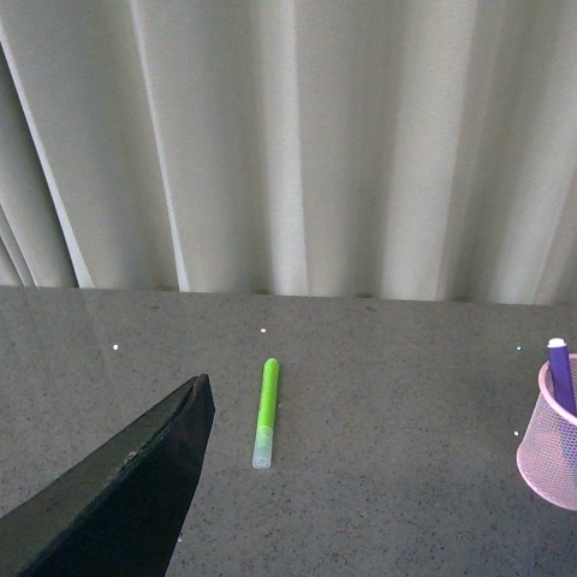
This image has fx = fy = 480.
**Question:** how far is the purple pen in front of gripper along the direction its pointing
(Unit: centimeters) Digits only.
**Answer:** 23

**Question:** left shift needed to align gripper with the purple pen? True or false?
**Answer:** false

